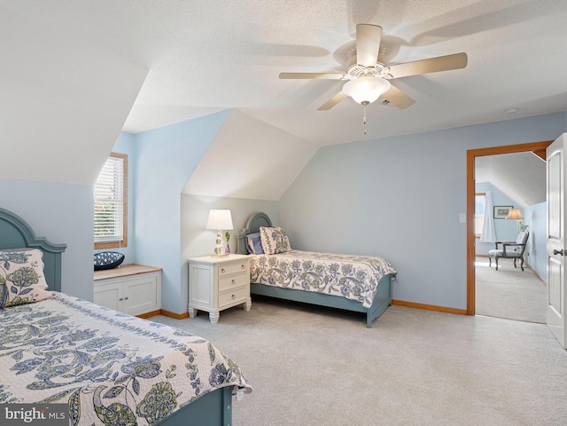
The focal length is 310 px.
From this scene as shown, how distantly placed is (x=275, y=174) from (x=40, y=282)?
11.3ft

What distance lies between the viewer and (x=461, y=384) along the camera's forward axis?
2350mm

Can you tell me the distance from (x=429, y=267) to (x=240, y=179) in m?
2.92

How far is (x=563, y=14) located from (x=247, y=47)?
75.3 inches

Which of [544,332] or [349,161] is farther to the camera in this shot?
[349,161]

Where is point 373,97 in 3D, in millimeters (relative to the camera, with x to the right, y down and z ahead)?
(636, -818, 2203)

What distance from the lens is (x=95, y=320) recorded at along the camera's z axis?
1770mm

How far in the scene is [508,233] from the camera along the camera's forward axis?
895 cm

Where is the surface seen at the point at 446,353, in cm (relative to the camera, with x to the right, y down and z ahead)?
(150, 130, 288)

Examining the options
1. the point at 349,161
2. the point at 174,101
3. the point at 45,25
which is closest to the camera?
the point at 45,25

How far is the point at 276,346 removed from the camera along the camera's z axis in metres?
3.03

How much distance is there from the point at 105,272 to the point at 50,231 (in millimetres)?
1046

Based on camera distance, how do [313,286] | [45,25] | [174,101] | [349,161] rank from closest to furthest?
1. [45,25]
2. [174,101]
3. [313,286]
4. [349,161]

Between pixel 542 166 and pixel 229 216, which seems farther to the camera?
pixel 542 166

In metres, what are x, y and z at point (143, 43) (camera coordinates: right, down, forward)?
(-0.94, -1.14, 2.09)

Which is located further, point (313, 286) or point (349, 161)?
point (349, 161)

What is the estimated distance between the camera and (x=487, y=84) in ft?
9.23

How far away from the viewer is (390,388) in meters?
2.31

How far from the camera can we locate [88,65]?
2.24 meters

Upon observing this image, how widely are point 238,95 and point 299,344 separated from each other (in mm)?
2513

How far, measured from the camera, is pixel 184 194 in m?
3.96

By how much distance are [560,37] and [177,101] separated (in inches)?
122

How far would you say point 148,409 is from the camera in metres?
1.23
